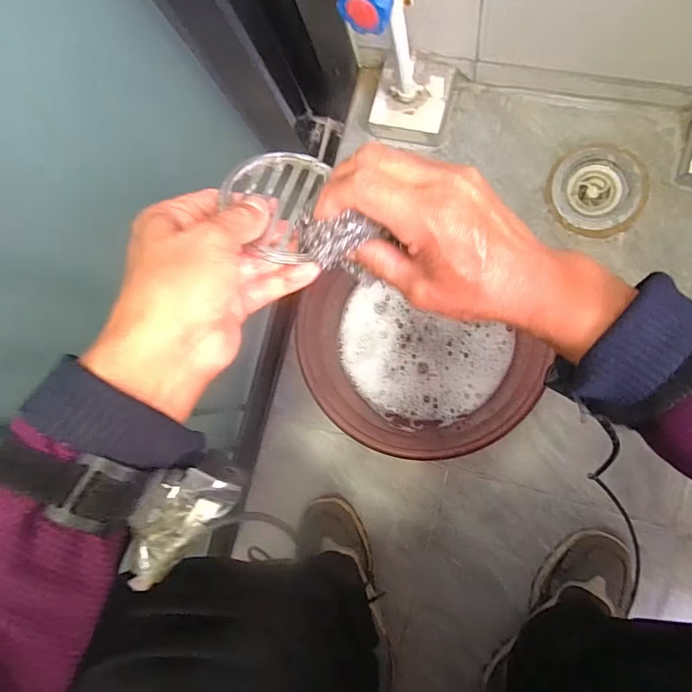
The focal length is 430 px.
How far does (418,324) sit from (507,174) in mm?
256

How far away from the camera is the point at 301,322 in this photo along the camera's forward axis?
1.836 ft

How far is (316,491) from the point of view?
0.645 meters

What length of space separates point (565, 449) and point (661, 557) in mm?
191

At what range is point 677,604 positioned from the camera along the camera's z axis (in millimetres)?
528

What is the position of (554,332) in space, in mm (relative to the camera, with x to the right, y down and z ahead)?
(120, -8, 241)

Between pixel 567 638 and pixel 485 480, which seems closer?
pixel 567 638

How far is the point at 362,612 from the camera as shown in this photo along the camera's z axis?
1.671 ft

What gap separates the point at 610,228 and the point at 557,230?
7.4 centimetres

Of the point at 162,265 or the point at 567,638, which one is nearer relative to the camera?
the point at 162,265

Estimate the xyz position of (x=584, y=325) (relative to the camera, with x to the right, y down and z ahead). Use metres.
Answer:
(0.133, -0.011, 0.231)

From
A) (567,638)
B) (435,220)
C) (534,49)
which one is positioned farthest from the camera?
(534,49)

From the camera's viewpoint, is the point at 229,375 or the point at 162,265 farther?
the point at 229,375

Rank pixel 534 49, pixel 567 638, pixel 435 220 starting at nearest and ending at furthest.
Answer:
pixel 435 220, pixel 567 638, pixel 534 49

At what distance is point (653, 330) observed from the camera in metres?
0.216

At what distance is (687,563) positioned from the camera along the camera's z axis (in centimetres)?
52.7

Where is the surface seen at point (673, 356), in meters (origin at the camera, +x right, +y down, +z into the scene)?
(0.169, 0.006, 0.210)

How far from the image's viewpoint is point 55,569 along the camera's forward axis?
0.204 meters

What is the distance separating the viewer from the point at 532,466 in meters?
0.584

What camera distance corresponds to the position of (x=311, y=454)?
649mm

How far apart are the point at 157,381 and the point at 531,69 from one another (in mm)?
654

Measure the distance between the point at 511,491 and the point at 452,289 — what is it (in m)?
0.454

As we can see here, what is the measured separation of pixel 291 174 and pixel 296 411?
40.7 cm
